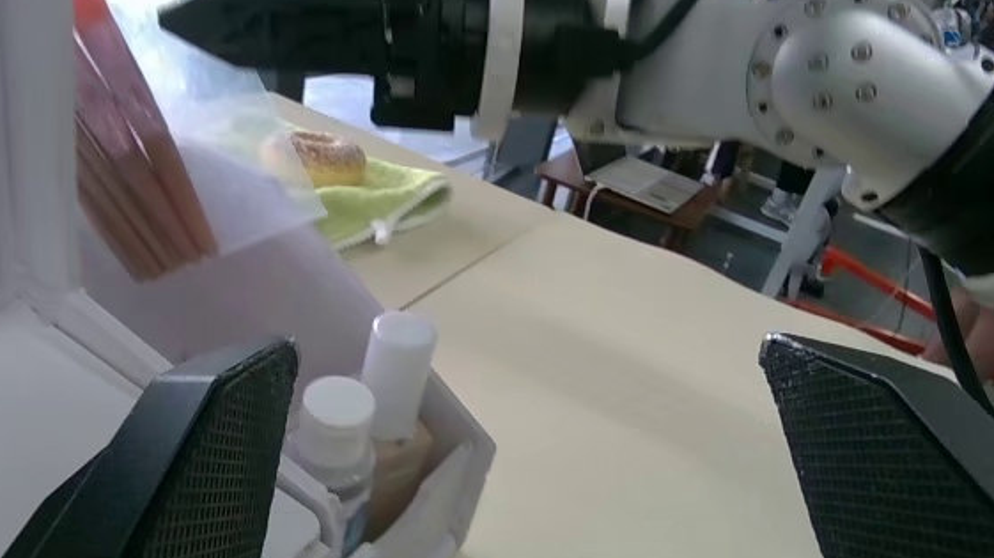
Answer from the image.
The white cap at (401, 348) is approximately 2.3 cm in width.
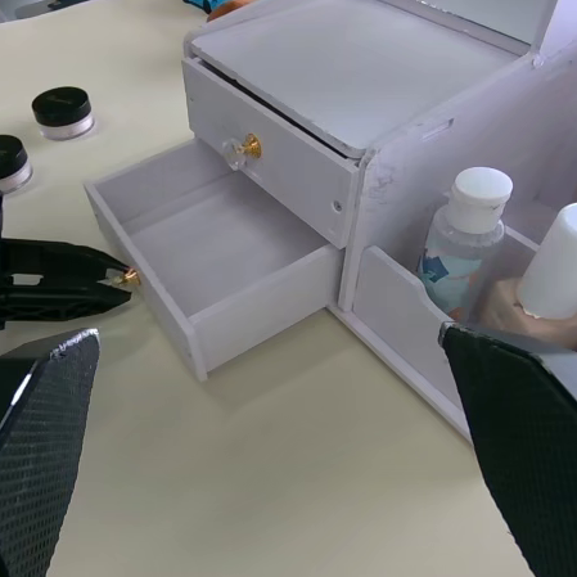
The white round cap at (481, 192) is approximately 2.4 cm in width.
